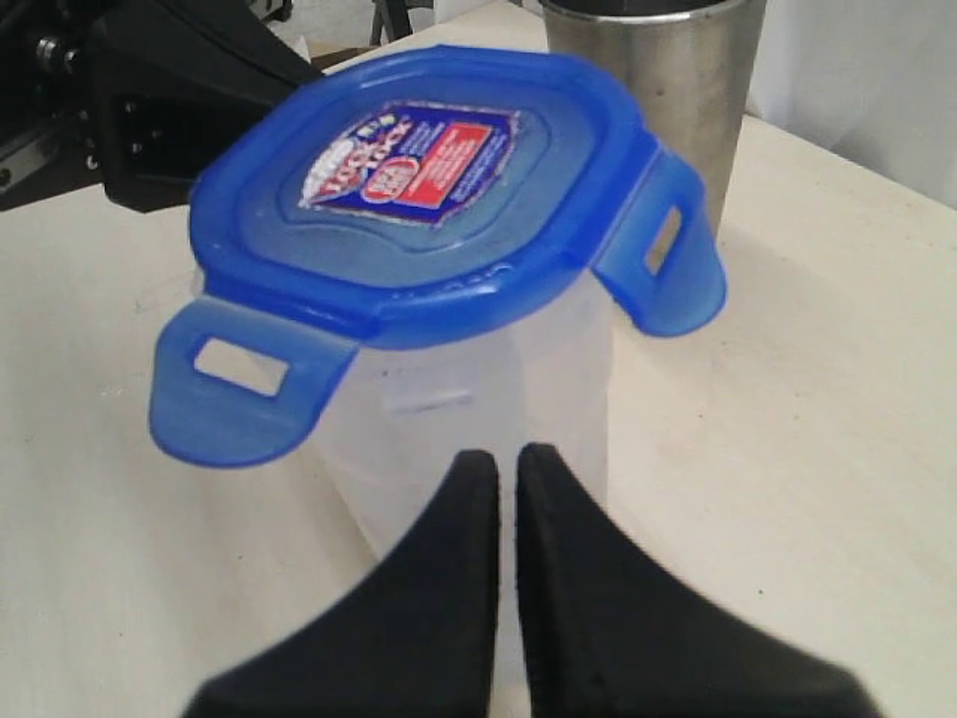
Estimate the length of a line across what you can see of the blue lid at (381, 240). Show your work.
Physical span ≈ 8.5 cm
Edge pixels: (201, 296), (668, 153)
Apparent span = √((668 − 201)² + (296 − 153)²) = 488 px
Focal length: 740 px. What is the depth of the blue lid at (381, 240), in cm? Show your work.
Depth = focal length × physical span / apparent span = 740 × 8.5 / 488 = 12.9 cm
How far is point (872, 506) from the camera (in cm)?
25.5
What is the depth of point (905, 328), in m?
0.309
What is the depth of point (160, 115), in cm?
16.7
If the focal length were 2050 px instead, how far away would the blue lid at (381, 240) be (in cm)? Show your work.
Depth = focal length × physical span / apparent span = 2050 × 8.5 / 488 = 35.7 cm
